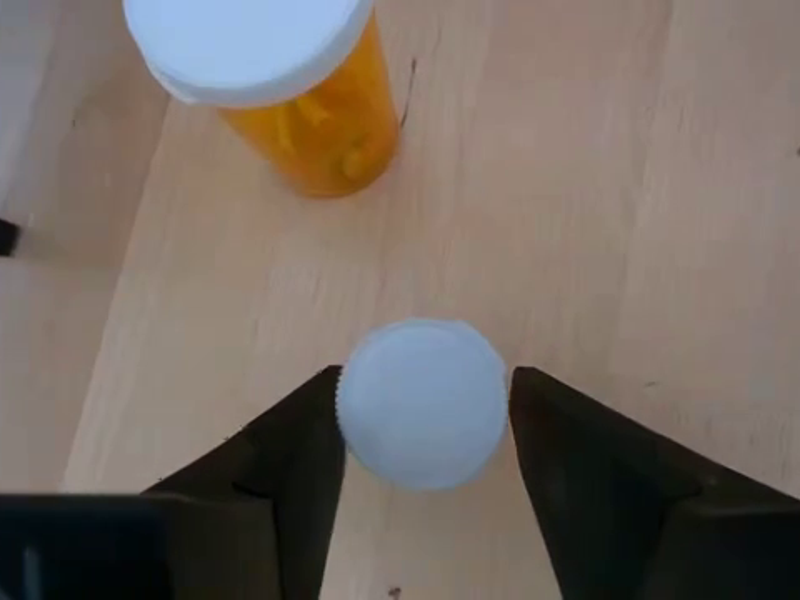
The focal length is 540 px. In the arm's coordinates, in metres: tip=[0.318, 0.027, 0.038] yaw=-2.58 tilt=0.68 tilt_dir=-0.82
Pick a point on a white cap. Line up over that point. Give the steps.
White cap: at (360, 415)
Spot straight below the gripper: (429, 399)
Error right in the picture: about -0.010 m
Error up in the picture: about -0.006 m
Picture right, in the arm's axes = (cos(yaw), sin(yaw)) = (cos(-2.58), sin(-2.58)) = (-0.846, -0.533)
Picture up, in the arm's axes = (-sin(yaw), cos(yaw)) = (0.533, -0.846)
Move = error right * picture right + error up * picture up = -0.010 * (-0.846, -0.533) + (-0.006) * (0.533, -0.846) = (0.005, 0.010) m
New position = tip + move = (0.318, 0.027) + (0.005, 0.010) = (0.323, 0.037) m
Length of the move = sqrt(0.005^2 + 0.010^2) = 0.011 m
Lined up before the move (within 0.02 m)? 0.011 < 0.02, so yes
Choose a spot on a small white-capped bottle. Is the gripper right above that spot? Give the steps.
Small white-capped bottle: at (424, 402)
Spot straight below the gripper: (429, 399)
Error right in the picture: about 0.001 m
Error up in the picture: about -0.004 m
Picture right, in the arm's axes = (cos(yaw), sin(yaw)) = (cos(-2.58), sin(-2.58)) = (-0.846, -0.533)
Picture up, in the arm's axes = (-sin(yaw), cos(yaw)) = (0.533, -0.846)
Move = error right * picture right + error up * picture up = 0.001 * (-0.846, -0.533) + (-0.004) * (0.533, -0.846) = (-0.003, 0.003) m
New position = tip + move = (0.318, 0.027) + (-0.003, 0.003) = (0.315, 0.030) m
Length of the move = sqrt((-0.003)^2 + 0.003^2) = 0.004 m
Lined up (within 0.02 m)? 0.004 < 0.02, so yes
